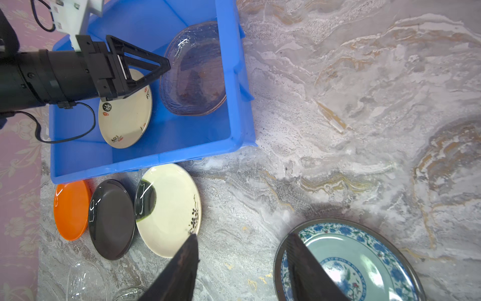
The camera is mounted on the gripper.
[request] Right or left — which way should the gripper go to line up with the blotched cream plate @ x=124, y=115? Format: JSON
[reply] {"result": "left"}
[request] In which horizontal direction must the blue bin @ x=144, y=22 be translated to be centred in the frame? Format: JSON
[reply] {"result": "right"}
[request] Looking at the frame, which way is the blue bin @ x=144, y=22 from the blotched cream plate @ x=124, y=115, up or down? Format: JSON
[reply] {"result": "up"}
